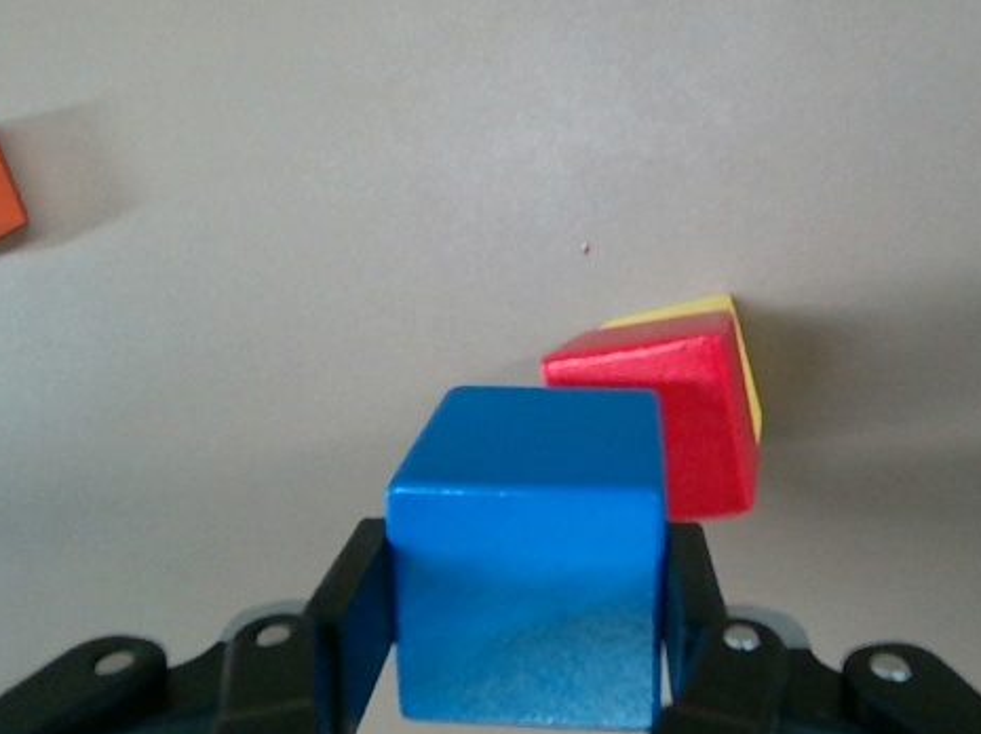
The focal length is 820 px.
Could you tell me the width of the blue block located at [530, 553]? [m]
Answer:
roughly 0.049 m
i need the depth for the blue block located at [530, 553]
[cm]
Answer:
roughly 14.3 cm
